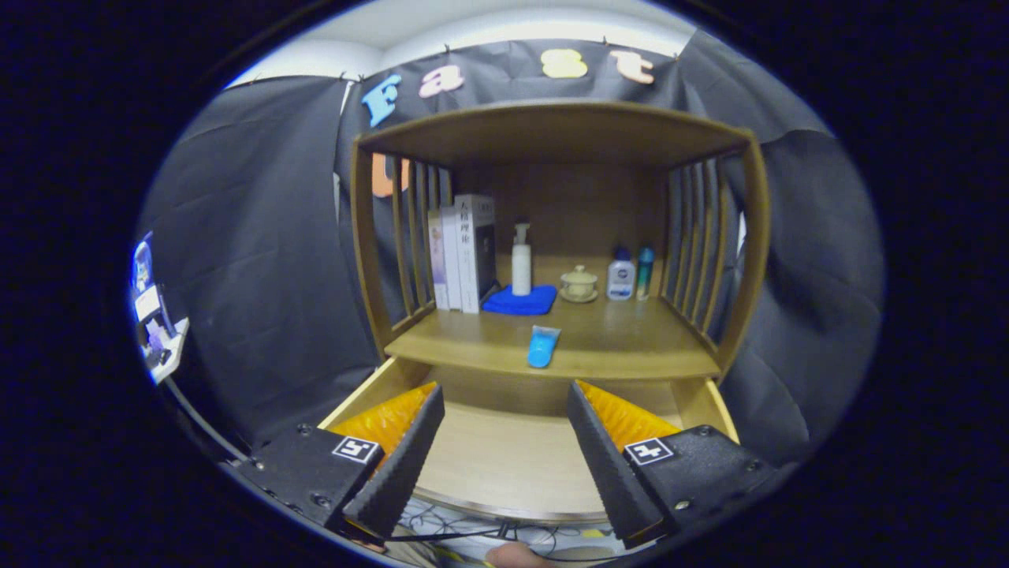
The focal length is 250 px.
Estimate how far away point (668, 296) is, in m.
0.53
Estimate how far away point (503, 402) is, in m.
0.41
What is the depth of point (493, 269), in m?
0.63
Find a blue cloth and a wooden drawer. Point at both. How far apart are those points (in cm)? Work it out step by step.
Blue cloth: pixel (509, 304), depth: about 53.0 cm
Wooden drawer: pixel (506, 470), depth: about 25.7 cm
Offset in the image plane: about 24.6 cm
Depth offset = 53.0 - 25.7 = 27.3 cm
Straight-line distance = sqrt(offset in the image plane^2 + depth offset^2) = sqrt(24.6^2 + 27.3^2) = 36.7 cm
